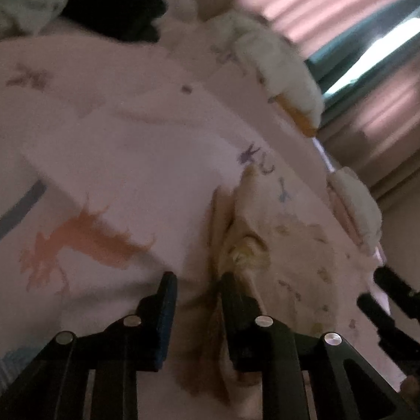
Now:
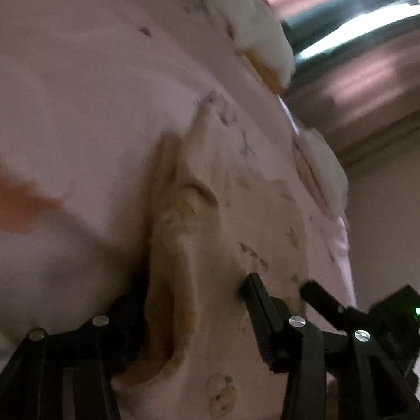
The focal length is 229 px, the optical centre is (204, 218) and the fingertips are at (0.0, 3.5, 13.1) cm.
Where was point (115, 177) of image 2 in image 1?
[184, 228]
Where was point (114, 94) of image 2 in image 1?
[175, 157]
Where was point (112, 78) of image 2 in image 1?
[171, 142]
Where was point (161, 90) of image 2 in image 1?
[210, 150]
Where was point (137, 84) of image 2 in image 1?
[191, 147]
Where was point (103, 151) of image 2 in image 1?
[173, 206]
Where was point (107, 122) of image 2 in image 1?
[173, 182]
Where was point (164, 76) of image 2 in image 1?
[210, 136]
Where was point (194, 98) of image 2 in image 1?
[237, 152]
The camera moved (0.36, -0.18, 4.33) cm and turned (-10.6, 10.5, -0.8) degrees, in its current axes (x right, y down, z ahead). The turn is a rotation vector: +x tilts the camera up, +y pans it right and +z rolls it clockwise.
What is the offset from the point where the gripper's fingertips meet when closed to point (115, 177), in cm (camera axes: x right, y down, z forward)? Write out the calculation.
Same point in image 1: (184, 228)
Lens distortion: too large to triangulate
Depth by eye ≈ 11.5 cm
Right of the camera ≈ -4.7 cm
Down from the camera ≈ -2.2 cm
Offset = (right, down, depth) − fingertips = (-4.7, -2.2, 11.5) − (0.0, 3.5, 13.1) = (-4.7, -5.7, -1.6) cm
Is that point where the fingertips would close? no
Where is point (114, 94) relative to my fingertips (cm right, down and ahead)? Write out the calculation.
Same point in image 1: (175, 157)
Lens distortion: too large to triangulate
Depth by eye ≈ 13.8 cm
Right of the camera ≈ -6.4 cm
Down from the camera ≈ -8.9 cm
Offset = (right, down, depth) − fingertips = (-6.4, -8.9, 13.8) − (0.0, 3.5, 13.1) = (-6.4, -12.4, 0.7) cm
Is that point where the fingertips would close? no
